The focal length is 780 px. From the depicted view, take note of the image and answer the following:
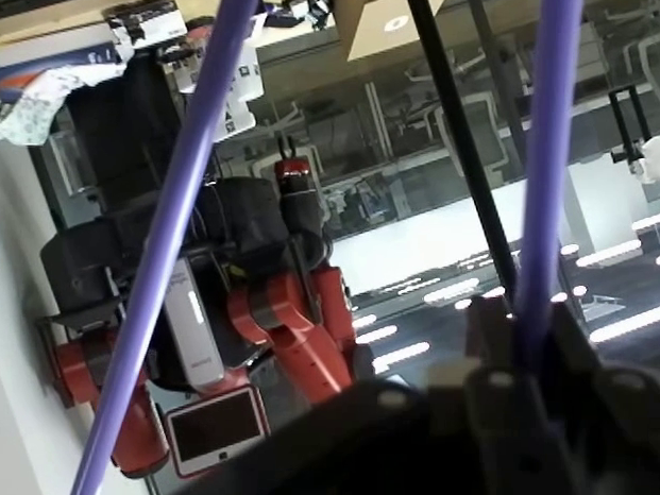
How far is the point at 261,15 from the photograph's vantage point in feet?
5.448

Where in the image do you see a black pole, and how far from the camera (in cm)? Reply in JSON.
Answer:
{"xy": [441, 67], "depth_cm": 72.7}

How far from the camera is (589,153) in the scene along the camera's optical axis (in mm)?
3889

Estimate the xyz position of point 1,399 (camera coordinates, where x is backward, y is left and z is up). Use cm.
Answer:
(-185.6, 75.8, -35.5)

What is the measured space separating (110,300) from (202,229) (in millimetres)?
317

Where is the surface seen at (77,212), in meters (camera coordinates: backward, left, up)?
(-2.722, 0.857, 0.117)

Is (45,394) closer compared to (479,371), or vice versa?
(479,371)

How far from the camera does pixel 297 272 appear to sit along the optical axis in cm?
215.2

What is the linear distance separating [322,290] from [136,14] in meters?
0.975

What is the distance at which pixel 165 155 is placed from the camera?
68.89 inches

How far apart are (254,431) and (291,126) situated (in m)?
2.740

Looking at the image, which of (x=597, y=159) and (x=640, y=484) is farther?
(x=597, y=159)

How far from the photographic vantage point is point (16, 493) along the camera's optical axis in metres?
1.846

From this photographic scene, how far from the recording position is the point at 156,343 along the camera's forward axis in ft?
7.196

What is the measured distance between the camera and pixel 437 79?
731mm

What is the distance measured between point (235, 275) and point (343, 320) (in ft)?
1.105

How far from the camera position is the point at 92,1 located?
143.5 cm

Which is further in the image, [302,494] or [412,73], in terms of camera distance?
[412,73]
